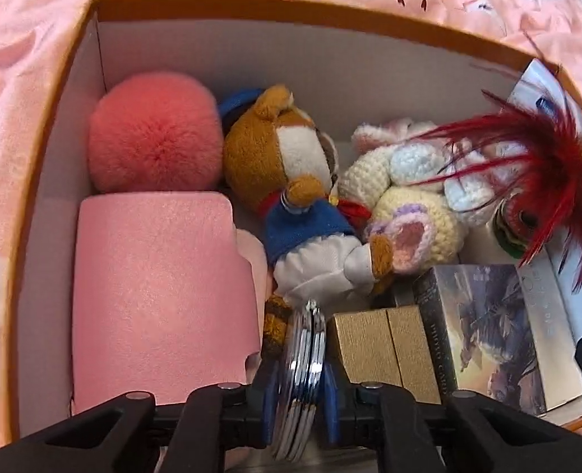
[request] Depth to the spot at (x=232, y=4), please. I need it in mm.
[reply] 185
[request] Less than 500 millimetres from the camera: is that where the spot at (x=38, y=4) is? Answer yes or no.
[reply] yes
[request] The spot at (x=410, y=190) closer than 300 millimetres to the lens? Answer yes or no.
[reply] yes
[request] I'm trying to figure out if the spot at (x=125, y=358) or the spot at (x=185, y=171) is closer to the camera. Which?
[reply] spot at (x=125, y=358)
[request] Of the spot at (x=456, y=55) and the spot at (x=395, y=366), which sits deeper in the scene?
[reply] spot at (x=456, y=55)
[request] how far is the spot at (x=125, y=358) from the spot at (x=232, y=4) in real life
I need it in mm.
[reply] 170
